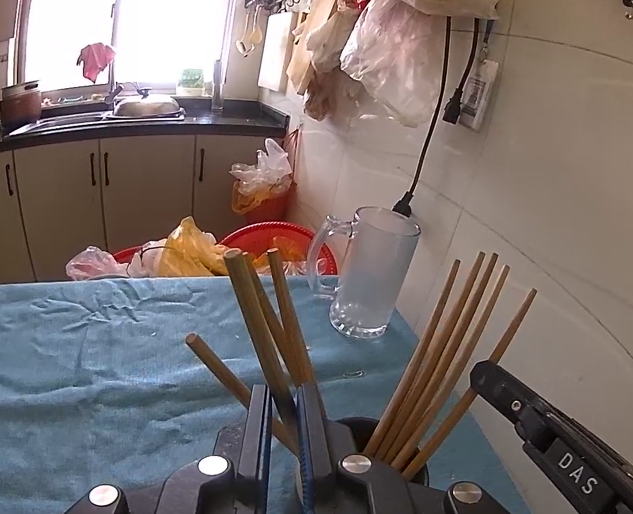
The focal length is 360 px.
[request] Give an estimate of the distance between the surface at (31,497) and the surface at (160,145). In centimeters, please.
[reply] About 123.8 cm, straight-line.
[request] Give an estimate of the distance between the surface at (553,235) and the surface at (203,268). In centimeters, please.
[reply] About 65.4 cm, straight-line.
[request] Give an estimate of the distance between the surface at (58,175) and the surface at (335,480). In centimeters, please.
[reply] About 143.8 cm, straight-line.
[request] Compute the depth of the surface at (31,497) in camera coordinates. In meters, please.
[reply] About 0.165 m from the camera.
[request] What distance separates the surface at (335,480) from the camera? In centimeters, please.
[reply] Estimated at 7.0 cm.
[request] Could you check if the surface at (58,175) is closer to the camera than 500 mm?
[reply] nope
